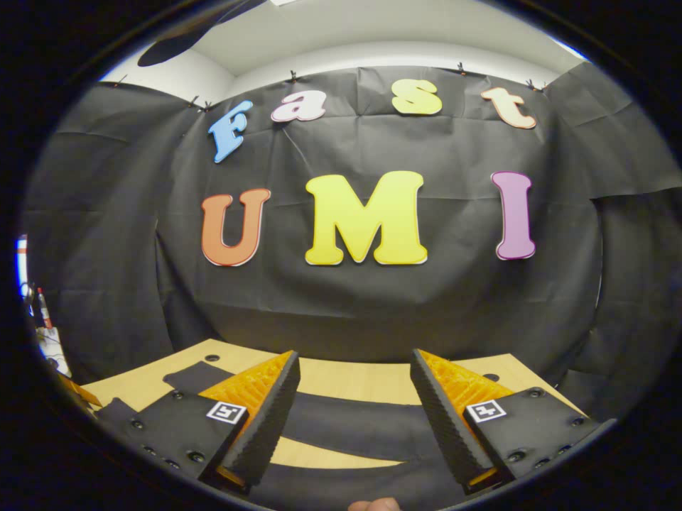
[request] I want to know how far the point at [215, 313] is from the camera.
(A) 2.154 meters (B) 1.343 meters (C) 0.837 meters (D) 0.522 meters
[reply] (C)
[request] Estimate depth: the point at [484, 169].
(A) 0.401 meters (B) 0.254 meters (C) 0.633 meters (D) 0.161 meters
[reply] (C)
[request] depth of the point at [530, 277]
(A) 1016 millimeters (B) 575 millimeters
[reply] (B)
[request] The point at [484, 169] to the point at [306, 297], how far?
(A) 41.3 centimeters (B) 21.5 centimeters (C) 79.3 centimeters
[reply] (C)
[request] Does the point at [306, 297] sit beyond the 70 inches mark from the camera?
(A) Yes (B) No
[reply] (B)
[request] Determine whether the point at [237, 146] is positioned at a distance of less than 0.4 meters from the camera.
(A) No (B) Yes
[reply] (A)
